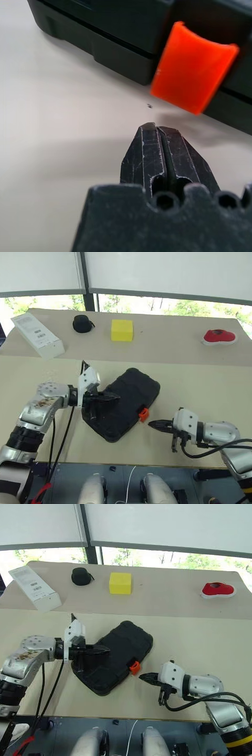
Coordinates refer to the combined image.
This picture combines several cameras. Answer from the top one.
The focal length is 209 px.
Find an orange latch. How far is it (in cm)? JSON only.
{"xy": [193, 67], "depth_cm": 9.6}
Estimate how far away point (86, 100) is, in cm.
12.4
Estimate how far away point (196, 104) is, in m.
0.107
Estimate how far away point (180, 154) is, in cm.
7.1
